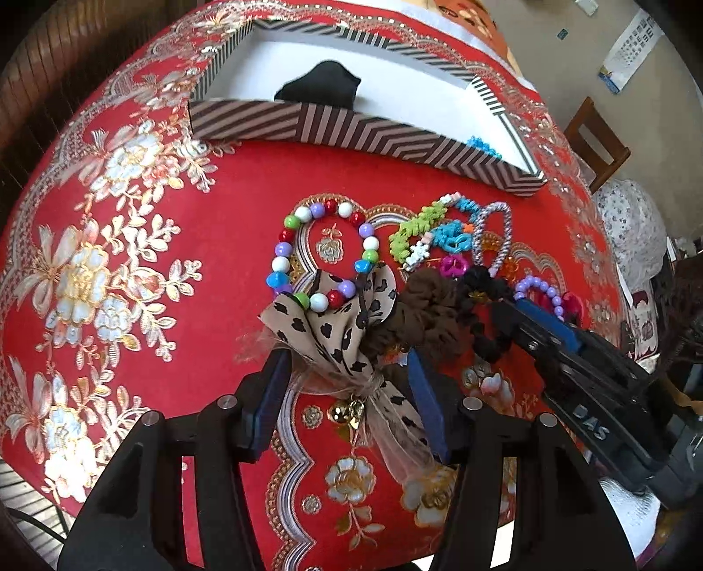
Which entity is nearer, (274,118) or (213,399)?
(213,399)

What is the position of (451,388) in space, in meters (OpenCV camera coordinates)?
(0.036, 0.035, 0.086)

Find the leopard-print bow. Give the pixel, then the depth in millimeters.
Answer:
(334,334), 121 millimeters

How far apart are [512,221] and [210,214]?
256 mm

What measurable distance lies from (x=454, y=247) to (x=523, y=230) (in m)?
0.11

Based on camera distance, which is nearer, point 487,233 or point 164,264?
point 164,264

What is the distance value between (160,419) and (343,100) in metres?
0.19

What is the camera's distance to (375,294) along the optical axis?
5.37 inches

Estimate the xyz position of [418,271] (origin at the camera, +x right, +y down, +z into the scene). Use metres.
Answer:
(0.040, -0.009, 0.152)

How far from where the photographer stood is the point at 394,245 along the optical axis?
0.17 m

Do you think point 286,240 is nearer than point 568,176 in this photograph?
Yes

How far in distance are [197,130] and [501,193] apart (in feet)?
0.91

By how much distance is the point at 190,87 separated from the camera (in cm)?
17.5

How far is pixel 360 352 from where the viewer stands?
124mm

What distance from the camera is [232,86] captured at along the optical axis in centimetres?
17.9

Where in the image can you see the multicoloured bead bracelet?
(323,255)

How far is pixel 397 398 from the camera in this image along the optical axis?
12.2 cm

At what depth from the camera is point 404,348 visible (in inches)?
5.34

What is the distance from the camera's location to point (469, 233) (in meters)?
0.17
